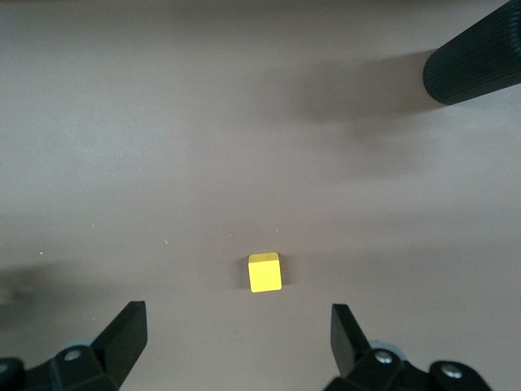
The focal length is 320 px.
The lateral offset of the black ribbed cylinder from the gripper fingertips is 0.282 metres to the right.
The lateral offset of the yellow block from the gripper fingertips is 0.015 metres to the right.
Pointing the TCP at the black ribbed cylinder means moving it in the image up.
